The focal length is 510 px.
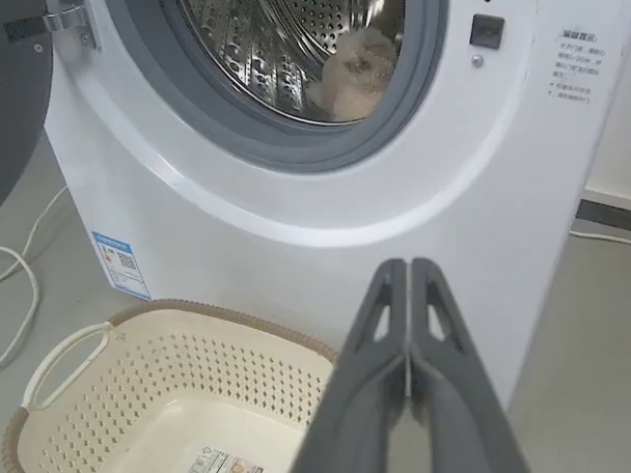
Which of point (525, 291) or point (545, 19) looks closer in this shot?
point (545, 19)

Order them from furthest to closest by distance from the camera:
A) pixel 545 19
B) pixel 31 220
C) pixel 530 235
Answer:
pixel 31 220, pixel 530 235, pixel 545 19

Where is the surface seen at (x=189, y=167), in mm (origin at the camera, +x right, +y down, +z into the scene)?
(-139, -78, 603)

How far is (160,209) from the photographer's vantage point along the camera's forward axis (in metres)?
0.645

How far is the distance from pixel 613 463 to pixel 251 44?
777 millimetres

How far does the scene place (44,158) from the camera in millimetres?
1226

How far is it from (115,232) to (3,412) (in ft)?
0.873

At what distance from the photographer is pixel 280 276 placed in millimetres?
609

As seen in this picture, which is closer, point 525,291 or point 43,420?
point 525,291

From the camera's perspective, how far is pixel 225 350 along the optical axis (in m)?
0.634

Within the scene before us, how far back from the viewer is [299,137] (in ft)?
1.838

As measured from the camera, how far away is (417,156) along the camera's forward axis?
44.6 centimetres

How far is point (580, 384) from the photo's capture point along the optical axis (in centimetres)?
65.7

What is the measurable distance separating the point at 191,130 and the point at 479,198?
32.2 centimetres

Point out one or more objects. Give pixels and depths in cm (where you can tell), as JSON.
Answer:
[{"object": "cream perforated basket", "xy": [45, 384]}, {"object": "white washing machine", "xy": [399, 218], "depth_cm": 48.7}, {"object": "white cable", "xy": [33, 295]}]

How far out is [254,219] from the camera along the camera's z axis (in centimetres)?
59.1

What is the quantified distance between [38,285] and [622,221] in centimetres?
102.9

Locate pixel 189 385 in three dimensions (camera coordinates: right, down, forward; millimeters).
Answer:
(-159, 192, 680)
